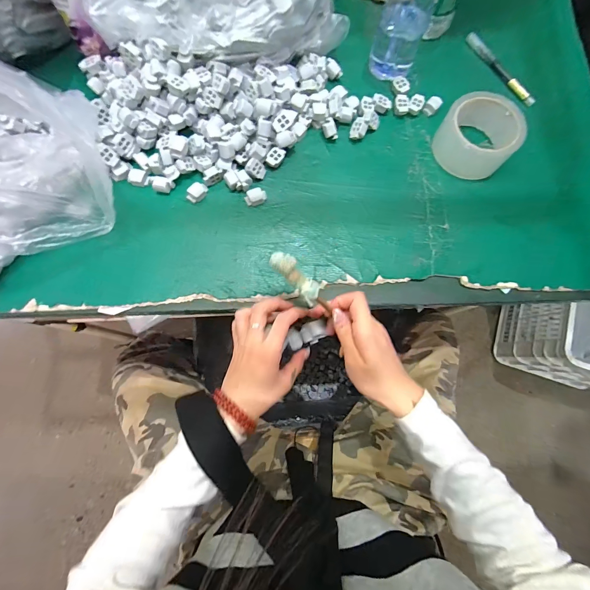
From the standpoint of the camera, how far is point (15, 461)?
117.0 cm

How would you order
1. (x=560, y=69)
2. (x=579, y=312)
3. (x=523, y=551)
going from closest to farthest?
(x=523, y=551) → (x=560, y=69) → (x=579, y=312)

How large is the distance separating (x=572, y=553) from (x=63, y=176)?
186.9cm

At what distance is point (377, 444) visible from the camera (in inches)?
20.10

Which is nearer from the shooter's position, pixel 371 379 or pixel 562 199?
pixel 371 379

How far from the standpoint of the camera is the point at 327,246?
39.7 centimetres

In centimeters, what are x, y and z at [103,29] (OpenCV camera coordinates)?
(-22.1, -30.7, 36.3)

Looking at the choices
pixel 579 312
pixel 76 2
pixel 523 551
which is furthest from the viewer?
pixel 579 312

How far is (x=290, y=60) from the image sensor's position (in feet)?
1.444

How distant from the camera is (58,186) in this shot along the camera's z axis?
34.7 cm

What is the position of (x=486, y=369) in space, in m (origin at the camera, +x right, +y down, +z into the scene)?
(0.751, 0.294, 1.232)

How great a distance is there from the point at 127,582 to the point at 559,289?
0.566 meters

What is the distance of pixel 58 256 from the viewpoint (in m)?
0.393

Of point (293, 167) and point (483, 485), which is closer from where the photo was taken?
point (483, 485)

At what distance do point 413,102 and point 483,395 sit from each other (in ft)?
3.962

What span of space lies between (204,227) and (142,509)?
1.054 ft

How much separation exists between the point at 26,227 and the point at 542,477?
170.1 cm

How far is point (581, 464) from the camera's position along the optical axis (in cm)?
115.3

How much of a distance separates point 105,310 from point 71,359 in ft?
3.312

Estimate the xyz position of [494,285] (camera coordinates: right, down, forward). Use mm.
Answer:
(248, -12, 390)

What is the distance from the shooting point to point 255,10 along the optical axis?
36.2 centimetres

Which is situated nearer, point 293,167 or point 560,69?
point 293,167

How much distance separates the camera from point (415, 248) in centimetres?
40.4
